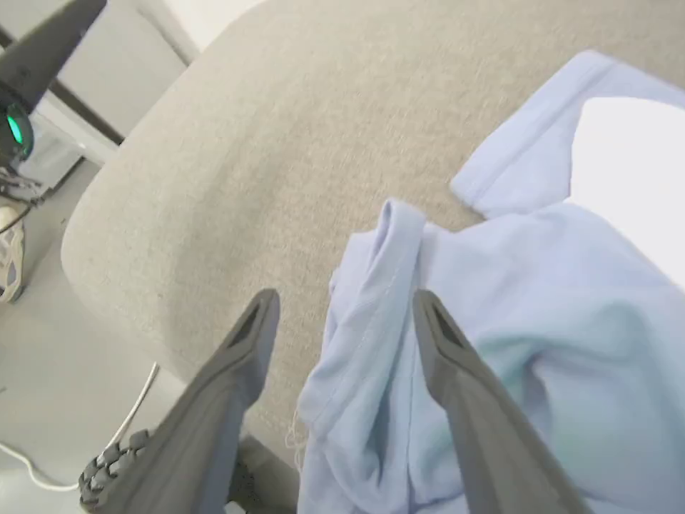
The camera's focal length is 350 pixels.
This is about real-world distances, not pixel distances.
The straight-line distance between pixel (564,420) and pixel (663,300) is two inches.
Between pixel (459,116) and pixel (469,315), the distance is six inches.
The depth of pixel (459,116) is nine inches.
